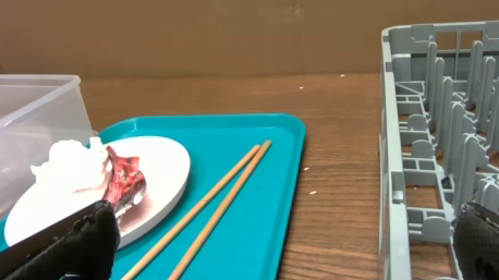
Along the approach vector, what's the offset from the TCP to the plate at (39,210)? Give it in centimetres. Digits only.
21.6
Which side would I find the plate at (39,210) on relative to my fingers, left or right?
left
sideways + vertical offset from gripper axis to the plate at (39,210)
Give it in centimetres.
26.5 left, 20.3 down
